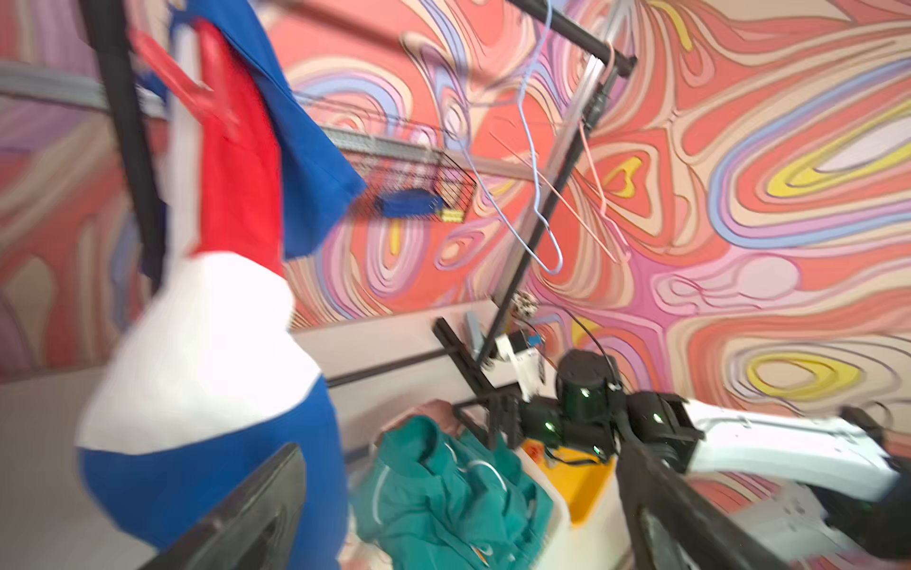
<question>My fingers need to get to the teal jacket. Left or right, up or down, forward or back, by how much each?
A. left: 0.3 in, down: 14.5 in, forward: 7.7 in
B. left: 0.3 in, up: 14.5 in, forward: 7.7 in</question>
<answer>A</answer>
